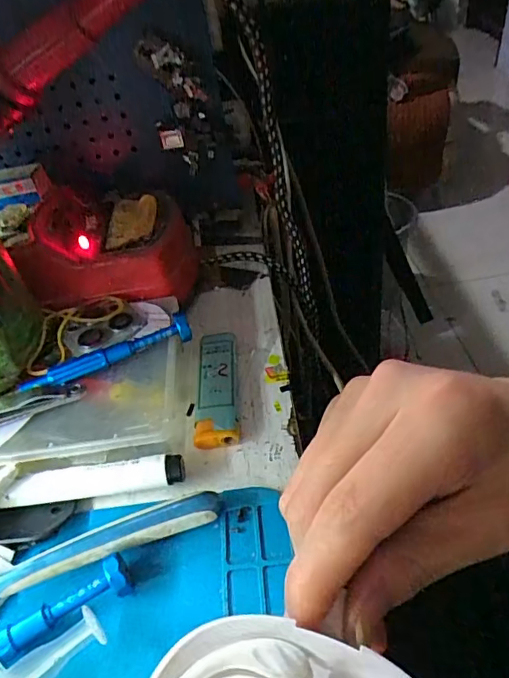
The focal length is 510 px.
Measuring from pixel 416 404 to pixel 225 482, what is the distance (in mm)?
115

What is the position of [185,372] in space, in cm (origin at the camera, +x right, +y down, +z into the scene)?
(-4.2, 2.0, 30.6)

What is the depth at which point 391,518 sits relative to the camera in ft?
0.50

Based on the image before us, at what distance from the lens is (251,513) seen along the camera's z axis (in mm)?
229

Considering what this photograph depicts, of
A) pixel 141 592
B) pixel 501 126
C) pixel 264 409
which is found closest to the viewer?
pixel 141 592

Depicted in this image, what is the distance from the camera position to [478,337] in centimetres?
156.4

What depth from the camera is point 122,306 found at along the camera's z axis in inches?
12.09

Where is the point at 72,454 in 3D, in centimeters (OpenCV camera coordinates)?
(-8.6, 5.5, 23.9)

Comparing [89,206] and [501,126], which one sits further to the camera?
[501,126]

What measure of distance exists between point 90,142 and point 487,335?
1.48m

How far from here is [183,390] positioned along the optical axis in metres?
0.29

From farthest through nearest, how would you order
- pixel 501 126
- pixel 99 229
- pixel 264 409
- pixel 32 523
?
pixel 501 126 > pixel 99 229 > pixel 264 409 > pixel 32 523

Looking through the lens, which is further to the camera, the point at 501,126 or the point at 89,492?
the point at 501,126

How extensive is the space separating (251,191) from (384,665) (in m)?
0.32

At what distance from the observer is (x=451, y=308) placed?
1612mm

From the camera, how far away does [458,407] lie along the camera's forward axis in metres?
0.16

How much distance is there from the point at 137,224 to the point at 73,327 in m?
0.08

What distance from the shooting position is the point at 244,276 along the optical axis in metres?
0.37

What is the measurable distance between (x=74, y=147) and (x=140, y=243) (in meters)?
0.09

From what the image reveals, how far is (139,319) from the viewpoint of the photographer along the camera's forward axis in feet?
0.97

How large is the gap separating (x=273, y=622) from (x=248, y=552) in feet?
0.23

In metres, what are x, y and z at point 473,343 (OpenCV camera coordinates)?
(0.674, 0.014, 1.562)

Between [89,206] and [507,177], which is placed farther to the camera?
[507,177]
